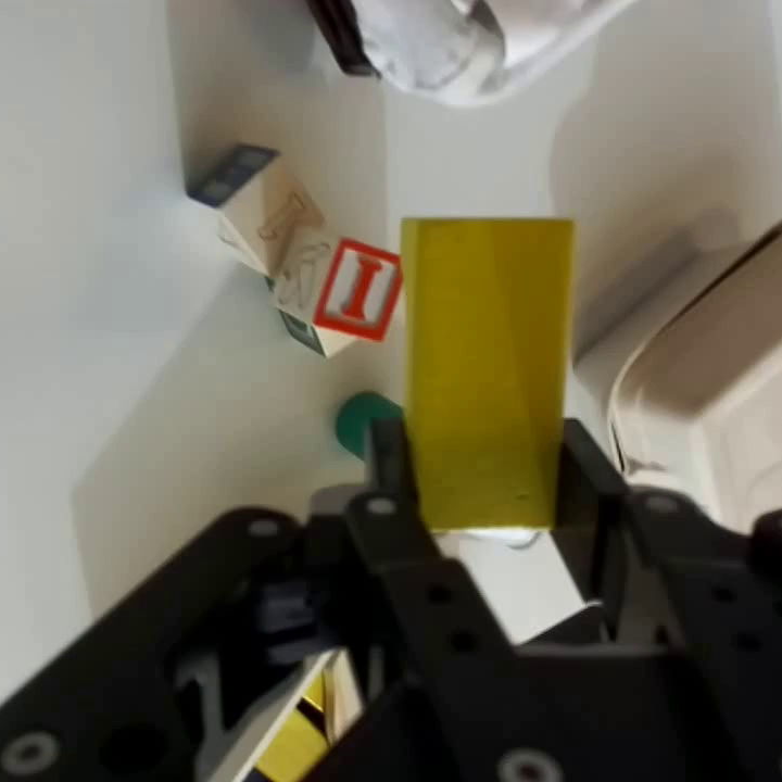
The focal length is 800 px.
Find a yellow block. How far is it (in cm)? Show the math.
Location: (489, 336)
Endpoints: (486, 535), (488, 218)
Span in the image = √((488 - 486)² + (535 - 218)²) = 317 px
Actual span ≈ 5.9 cm
Distance = focal length × actual span / span in the image = 800 × 5.9 / 317 = 14.9 cm
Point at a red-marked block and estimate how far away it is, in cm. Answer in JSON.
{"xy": [337, 284], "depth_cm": 25.5}
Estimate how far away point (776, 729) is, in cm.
7.4
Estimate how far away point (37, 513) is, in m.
0.296
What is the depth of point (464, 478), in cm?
15.0
